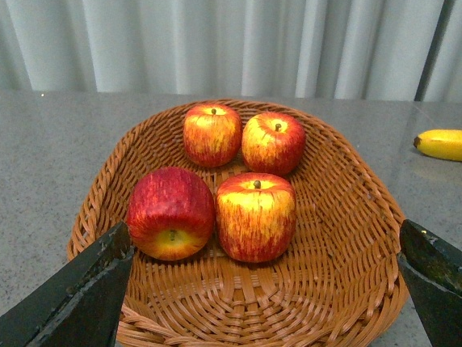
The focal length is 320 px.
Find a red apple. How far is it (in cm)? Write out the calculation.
Position in the image: (212, 126)
Edge pixels: (212, 103), (212, 167)
Size in pixels = 167 - 103 = 64 px
Real size ~ 7.6 cm
Distance = focal length * real size / size in pixels = 320 * 7.6 / 64 = 38.0 cm
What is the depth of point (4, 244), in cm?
29.7
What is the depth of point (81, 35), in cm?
64.9
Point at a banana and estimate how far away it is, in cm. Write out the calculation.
Position in the image: (457, 145)
Edge pixels: (450, 159), (452, 129)
Size in pixels = sqrt((452 - 450)**2 + (159 - 129)**2) = 30 px
Real size ~ 4.1 cm
Distance = focal length * real size / size in pixels = 320 * 4.1 / 30 = 43.7 cm
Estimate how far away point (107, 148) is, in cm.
45.9
